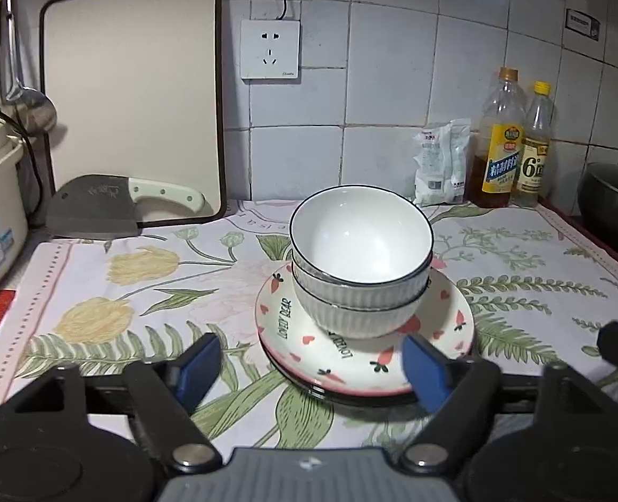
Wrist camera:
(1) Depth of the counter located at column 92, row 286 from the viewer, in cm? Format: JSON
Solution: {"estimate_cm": 43.2}
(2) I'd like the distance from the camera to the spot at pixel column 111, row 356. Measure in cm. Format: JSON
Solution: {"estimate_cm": 34.5}
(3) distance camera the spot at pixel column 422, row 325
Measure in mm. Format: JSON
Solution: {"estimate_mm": 368}
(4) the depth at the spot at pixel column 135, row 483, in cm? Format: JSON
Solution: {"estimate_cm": 5.1}
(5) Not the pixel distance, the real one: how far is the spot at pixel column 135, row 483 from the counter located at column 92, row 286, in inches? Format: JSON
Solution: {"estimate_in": 17.6}
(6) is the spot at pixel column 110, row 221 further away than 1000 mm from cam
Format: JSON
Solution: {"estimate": false}
